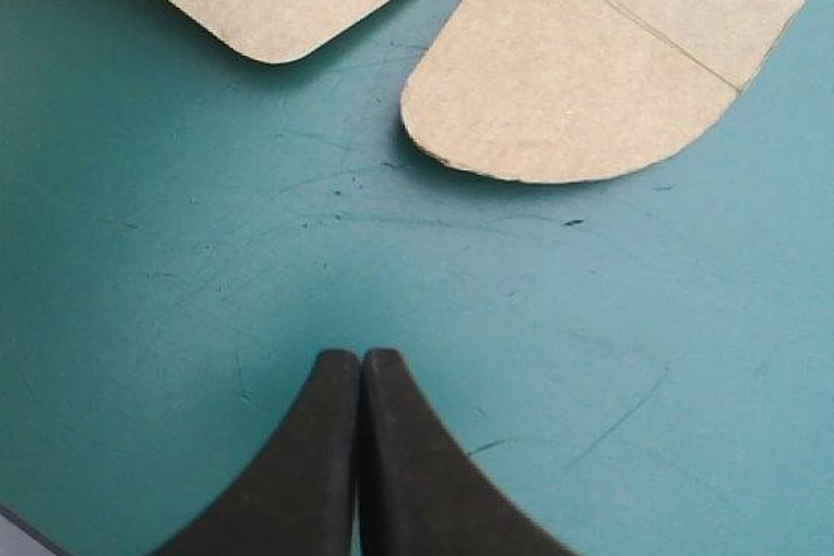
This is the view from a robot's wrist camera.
The remaining forward travel before the fingers are even with the box at (578, 77) is 15 cm.
The horizontal offset in the image from the tool tip to the box at (578, 77) is 8 cm to the right.
